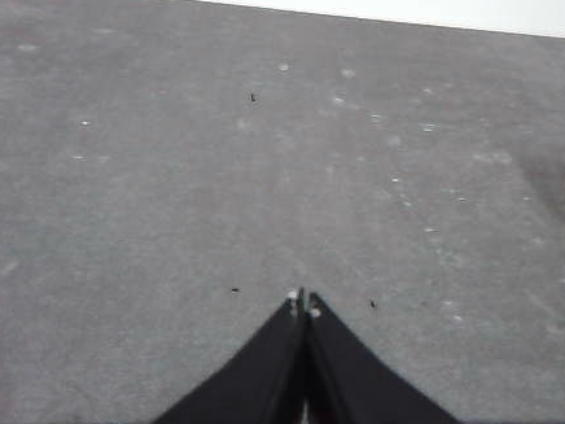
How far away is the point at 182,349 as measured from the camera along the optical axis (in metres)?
0.270

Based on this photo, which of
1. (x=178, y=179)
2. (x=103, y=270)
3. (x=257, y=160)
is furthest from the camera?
(x=257, y=160)

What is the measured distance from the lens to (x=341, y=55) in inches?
23.84

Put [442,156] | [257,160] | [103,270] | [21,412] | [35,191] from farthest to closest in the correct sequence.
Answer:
1. [442,156]
2. [257,160]
3. [35,191]
4. [103,270]
5. [21,412]

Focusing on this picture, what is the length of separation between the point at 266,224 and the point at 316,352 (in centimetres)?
25.0

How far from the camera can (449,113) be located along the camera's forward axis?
1.685 ft

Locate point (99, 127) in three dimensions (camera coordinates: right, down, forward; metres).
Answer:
(-0.131, -0.061, 0.427)

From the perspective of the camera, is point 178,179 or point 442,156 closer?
point 178,179

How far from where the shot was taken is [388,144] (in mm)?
453

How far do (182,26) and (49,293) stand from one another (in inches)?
16.03

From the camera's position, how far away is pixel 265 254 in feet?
1.082

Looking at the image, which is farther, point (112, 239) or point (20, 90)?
point (20, 90)

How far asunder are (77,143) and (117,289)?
0.496ft

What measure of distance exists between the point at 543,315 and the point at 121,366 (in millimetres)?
215

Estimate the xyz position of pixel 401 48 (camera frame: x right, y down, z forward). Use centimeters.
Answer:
(13.1, -18.1, 64.1)

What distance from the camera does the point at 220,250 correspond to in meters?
0.329

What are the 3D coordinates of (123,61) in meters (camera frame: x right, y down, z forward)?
(-0.142, -0.135, 0.530)

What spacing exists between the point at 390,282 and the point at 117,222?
0.158 m

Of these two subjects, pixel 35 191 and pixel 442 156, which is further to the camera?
pixel 442 156

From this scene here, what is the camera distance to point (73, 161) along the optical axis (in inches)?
15.24

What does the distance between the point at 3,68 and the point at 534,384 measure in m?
0.456

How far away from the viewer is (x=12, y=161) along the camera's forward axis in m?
0.380

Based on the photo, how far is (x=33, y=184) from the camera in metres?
0.362
